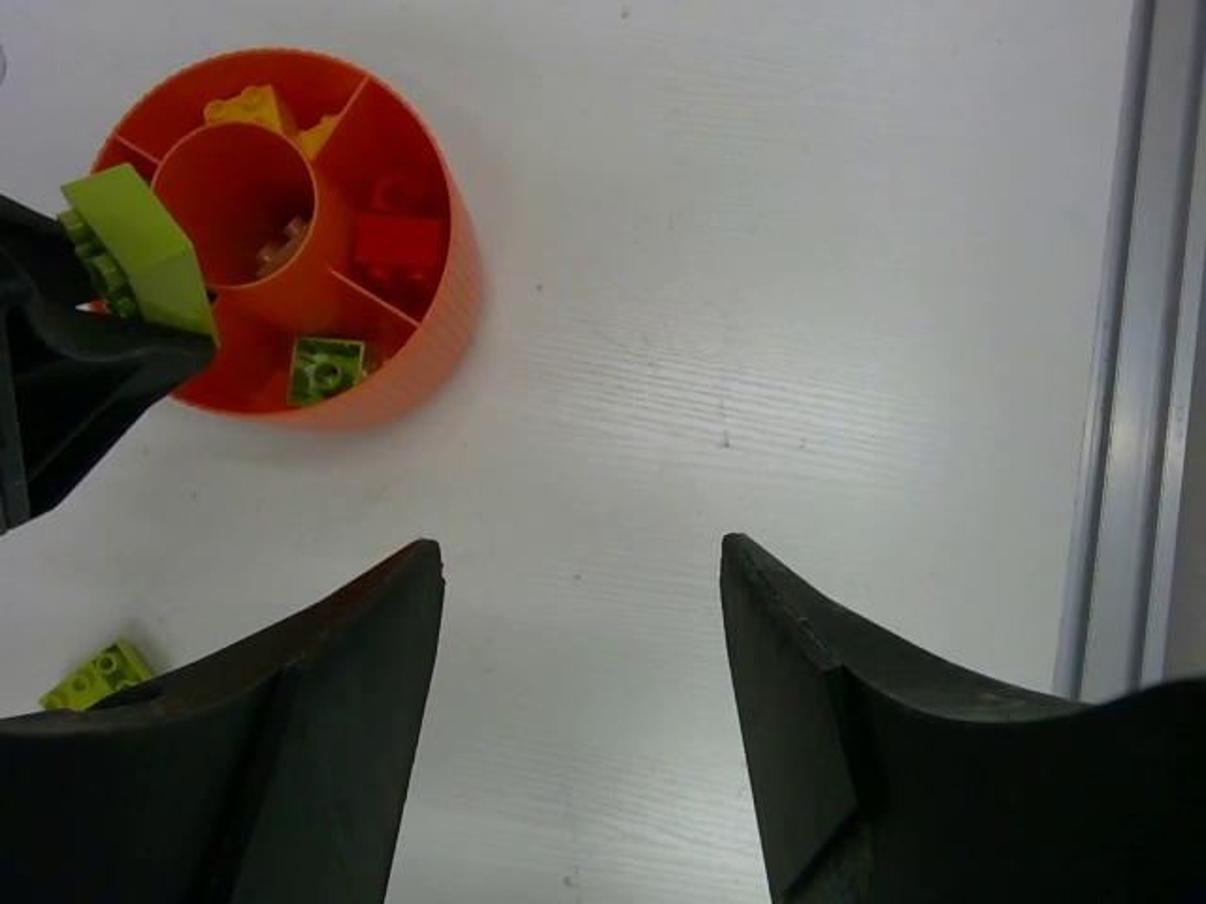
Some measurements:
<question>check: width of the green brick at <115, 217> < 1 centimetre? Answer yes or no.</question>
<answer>no</answer>
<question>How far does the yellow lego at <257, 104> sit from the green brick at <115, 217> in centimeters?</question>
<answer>about 13.0 centimetres</answer>
